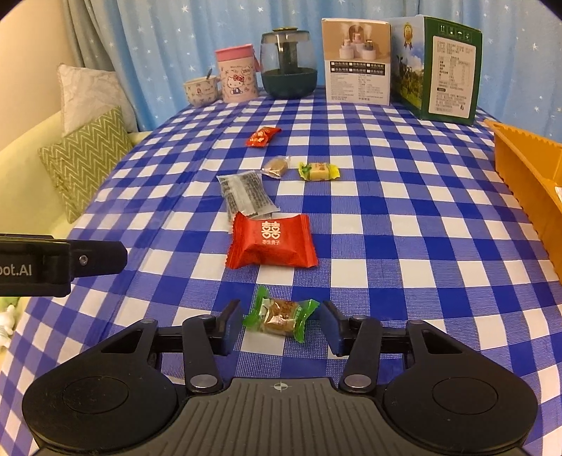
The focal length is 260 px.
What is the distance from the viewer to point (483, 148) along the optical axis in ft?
1.011

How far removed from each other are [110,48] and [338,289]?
4.618 ft

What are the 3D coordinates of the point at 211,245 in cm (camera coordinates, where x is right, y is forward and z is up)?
(-6.1, 22.8, -0.2)

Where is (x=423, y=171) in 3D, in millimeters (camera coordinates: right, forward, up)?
(172, 277, 86)

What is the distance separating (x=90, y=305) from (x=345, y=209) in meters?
0.256

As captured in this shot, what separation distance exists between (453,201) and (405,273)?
0.124 m

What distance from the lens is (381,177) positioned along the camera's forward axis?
0.896 ft

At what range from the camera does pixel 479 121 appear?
0.400 m

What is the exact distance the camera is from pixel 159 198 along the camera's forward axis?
29.0 centimetres

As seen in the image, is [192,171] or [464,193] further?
[192,171]

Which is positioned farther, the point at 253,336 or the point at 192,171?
the point at 192,171

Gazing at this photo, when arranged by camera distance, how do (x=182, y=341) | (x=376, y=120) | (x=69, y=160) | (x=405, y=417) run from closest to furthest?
(x=405, y=417)
(x=182, y=341)
(x=376, y=120)
(x=69, y=160)

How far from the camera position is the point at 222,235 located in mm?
235

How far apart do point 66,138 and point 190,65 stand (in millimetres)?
578

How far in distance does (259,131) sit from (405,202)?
8.28 inches

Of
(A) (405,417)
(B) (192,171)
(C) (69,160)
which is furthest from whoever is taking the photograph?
(C) (69,160)

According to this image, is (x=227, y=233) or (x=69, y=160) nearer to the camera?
(x=227, y=233)

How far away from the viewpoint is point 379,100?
0.448 m

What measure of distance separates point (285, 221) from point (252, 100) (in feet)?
1.477

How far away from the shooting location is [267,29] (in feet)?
2.033

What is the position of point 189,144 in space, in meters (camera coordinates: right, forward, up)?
(-0.146, 0.383, 0.157)

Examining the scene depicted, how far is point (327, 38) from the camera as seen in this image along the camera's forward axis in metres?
0.381

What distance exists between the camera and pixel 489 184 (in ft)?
0.827
